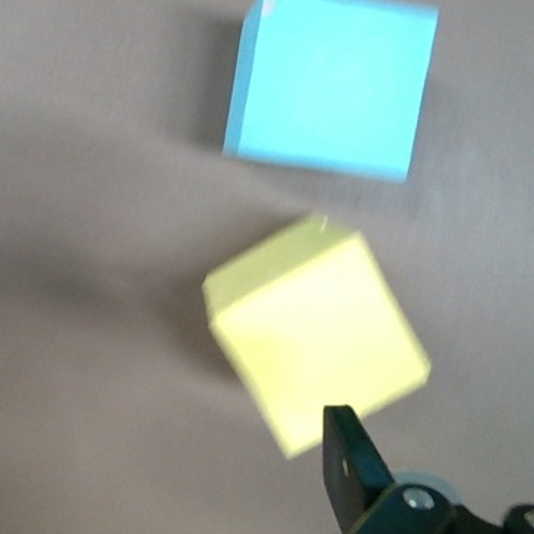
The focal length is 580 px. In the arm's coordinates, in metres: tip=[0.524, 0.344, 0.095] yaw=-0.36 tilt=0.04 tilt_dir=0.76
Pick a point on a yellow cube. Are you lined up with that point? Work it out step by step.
Yellow cube: pixel (316, 333)
Spot straight below the gripper: (164, 320)
Error right in the image ≈ 0.055 m
Error up in the image ≈ 0.011 m (as if seen from straight overhead; perspective puts the point's pixel below the landing spot)
Image right, in the arm's axes = (cos(yaw), sin(yaw)) = (cos(-0.36), sin(-0.36)) = (0.936, -0.352)
Image up, in the arm's axes = (-sin(yaw), cos(yaw)) = (0.352, 0.936)
Move = error right · image right + error up · image up = 0.055 · (0.936, -0.352) + 0.011 · (0.352, 0.936) = (0.055, -0.009) m
Target = tip + move = (0.524, 0.344) + (0.055, -0.009) = (0.579, 0.335) m
Length of the move = √(0.055² + (-0.009)²) = 0.056 m
Lined up (within 0.02 m)? 0.056 ≥ 0.02, so no
